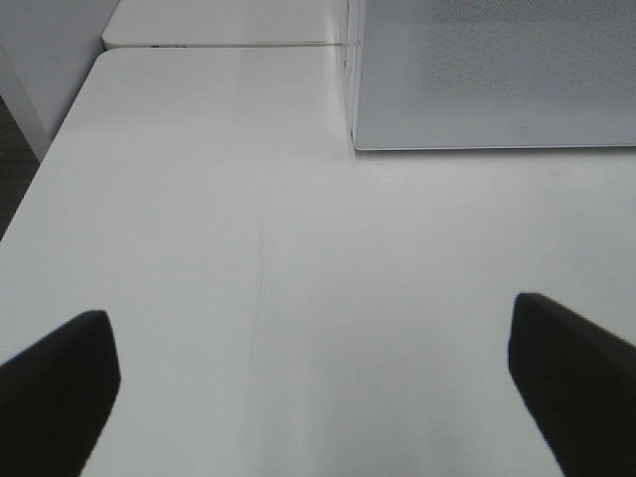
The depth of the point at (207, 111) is 62.8 cm.
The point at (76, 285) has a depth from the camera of 44.6 cm.
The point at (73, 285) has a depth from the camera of 44.6 cm.
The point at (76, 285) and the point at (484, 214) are 39.5 cm apart.
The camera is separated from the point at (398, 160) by 55.4 cm.
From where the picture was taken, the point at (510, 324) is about 41.3 cm away.
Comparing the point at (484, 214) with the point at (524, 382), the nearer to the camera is the point at (524, 382).
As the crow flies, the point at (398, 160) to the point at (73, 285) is 35.4 cm.
